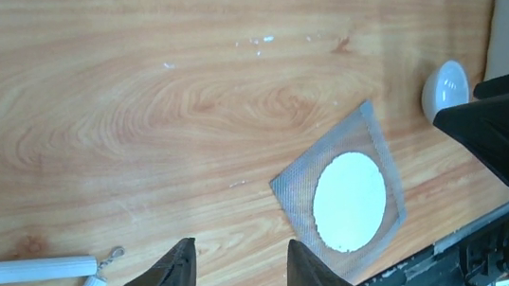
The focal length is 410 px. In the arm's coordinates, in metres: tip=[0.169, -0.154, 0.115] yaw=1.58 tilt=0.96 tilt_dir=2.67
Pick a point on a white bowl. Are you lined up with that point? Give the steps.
White bowl: pixel (445, 94)
Going straight down, the gripper lands at: (135, 213)
Error right in the image ≈ 0.289 m
Error up in the image ≈ 0.099 m
Image right, in the arm's axes = (cos(yaw), sin(yaw)) = (cos(1.58), sin(1.58)) = (-0.009, 1.000)
Image up, in the arm's axes = (-sin(yaw), cos(yaw)) = (-1.000, -0.009)
Move = error right * image right + error up * image up = 0.289 * (-0.009, 1.000) + 0.099 * (-1.000, -0.009) = (-0.102, 0.288) m
Target = tip + move = (0.169, -0.154) + (-0.102, 0.288) = (0.067, 0.134) m
Distance to move = sqrt((-0.102)^2 + 0.288^2) = 0.306 m
Lined up (within 0.02 m)? 0.306 >= 0.02, so no
